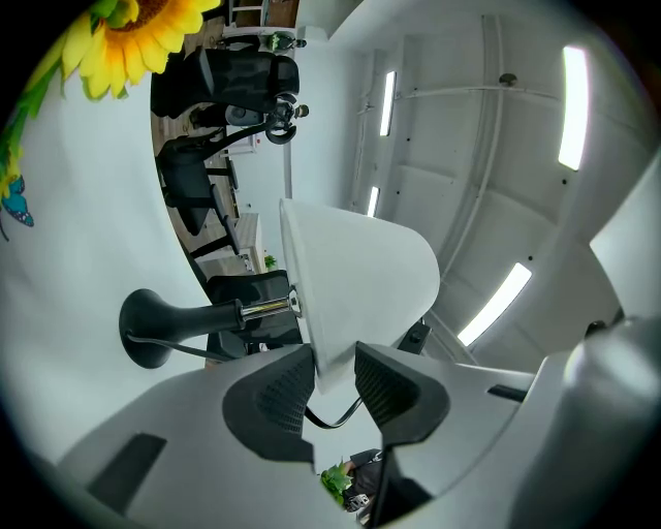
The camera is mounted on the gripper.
**How far off is point column 217, row 289 from whoever took this picture? In feet, please. Just the number.**
2.6

**Any shade in view? True or false?**
True.

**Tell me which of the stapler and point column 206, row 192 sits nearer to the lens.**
Stapler not visible.

